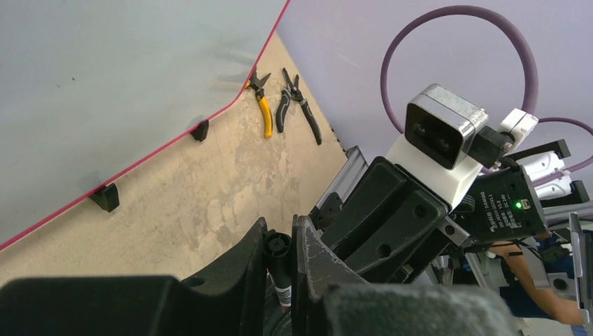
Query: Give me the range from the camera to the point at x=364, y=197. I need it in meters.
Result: It's roughly 0.20 m from the lens.
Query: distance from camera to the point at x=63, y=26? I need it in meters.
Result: Somewhere near 0.14 m.
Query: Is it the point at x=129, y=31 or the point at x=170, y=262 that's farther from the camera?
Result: the point at x=170, y=262
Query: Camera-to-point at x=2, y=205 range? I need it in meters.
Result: Maybe 0.20 m.
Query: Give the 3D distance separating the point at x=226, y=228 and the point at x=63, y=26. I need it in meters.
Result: It's about 0.30 m.
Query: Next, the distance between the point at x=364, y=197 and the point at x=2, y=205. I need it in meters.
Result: The distance is about 0.24 m.
